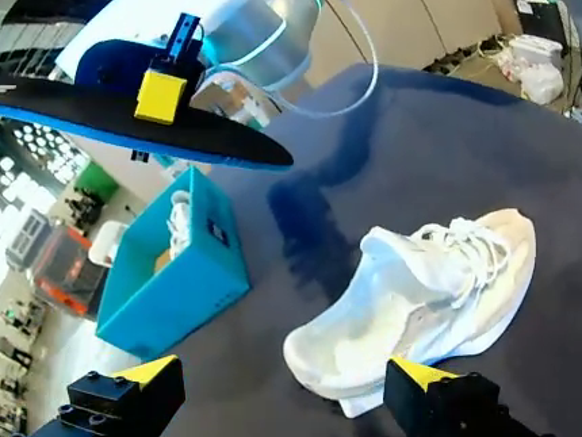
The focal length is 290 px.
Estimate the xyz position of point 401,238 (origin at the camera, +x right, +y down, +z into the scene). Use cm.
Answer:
(7.4, 1.2, 18.1)

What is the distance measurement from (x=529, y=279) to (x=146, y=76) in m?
0.358

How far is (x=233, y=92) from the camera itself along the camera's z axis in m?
1.643

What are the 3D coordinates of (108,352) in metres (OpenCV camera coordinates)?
(-1.913, 1.342, 2.303)

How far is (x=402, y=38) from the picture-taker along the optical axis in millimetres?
1902

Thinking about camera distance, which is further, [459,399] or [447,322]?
[447,322]

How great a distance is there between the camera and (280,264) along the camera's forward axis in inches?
18.58

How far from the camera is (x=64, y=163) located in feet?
16.310

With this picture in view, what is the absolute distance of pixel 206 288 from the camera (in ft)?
1.457

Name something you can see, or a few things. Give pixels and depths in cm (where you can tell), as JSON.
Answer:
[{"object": "insole", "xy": [99, 125], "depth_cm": 9.5}, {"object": "shoe", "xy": [435, 294]}]

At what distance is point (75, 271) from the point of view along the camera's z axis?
94.24 inches

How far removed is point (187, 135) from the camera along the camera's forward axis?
0.417 feet

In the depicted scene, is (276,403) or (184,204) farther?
(184,204)

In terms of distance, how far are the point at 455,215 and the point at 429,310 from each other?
210 millimetres

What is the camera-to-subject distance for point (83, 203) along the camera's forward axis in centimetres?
538.6

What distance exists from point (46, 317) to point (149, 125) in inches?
344.76

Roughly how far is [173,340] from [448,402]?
1.758 ft

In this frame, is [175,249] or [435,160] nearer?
[435,160]
